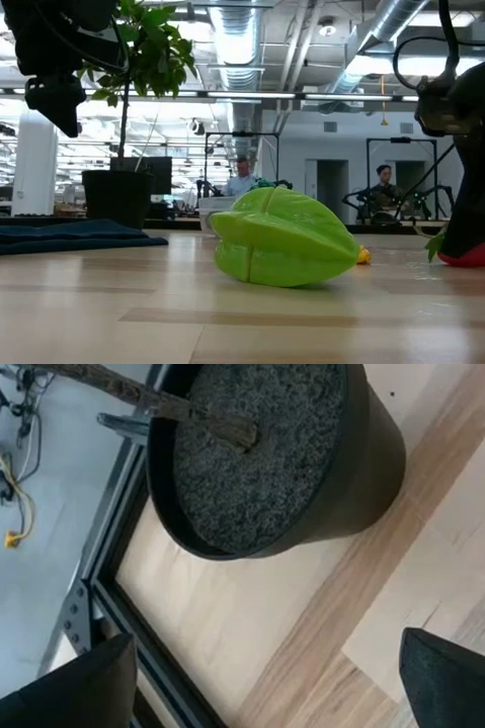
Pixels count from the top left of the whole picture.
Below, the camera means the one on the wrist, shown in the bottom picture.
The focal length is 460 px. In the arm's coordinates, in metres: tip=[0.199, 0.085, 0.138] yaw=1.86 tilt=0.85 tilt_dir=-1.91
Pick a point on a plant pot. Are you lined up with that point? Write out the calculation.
Plant pot: pixel (261, 432)
Spot straight below the gripper: (463, 636)
Error right in the picture ~ -0.059 m
Error up in the picture ~ 0.096 m
Picture right, in the arm's axes = (cos(yaw), sin(yaw)) = (cos(1.86), sin(1.86)) = (-0.285, 0.958)
Picture up, in the arm's axes = (-sin(yaw), cos(yaw)) = (-0.958, -0.285)
Move = error right * picture right + error up * picture up = -0.059 * (-0.285, 0.958) + 0.096 * (-0.958, -0.285) = (-0.075, -0.084) m
Target = tip + move = (0.199, 0.085) + (-0.075, -0.084) = (0.124, 0.001) m
Length of the move = sqrt((-0.075)**2 + (-0.084)**2) = 0.113 m
Lined up (within 0.02 m)? 0.113 >= 0.02, so no
